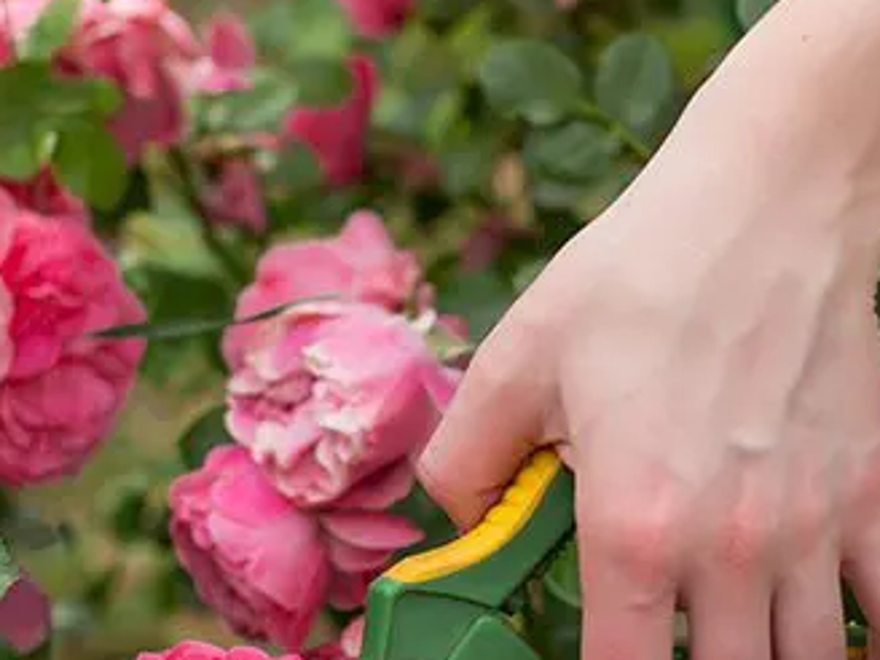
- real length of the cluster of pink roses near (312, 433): 93 millimetres
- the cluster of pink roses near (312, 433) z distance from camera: 777 millimetres
